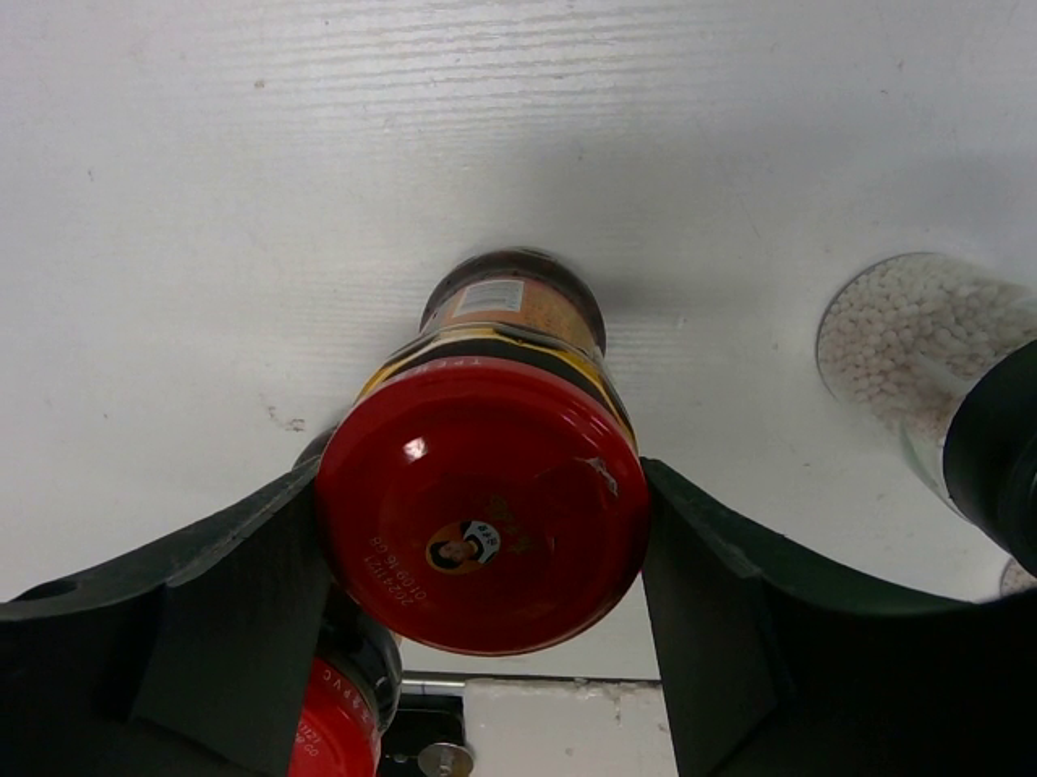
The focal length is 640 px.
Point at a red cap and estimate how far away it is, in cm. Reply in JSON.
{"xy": [483, 492], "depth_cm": 11.7}
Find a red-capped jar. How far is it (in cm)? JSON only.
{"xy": [350, 703], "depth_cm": 14.9}
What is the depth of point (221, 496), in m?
0.28
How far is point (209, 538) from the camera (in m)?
0.09
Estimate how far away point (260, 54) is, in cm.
21.1
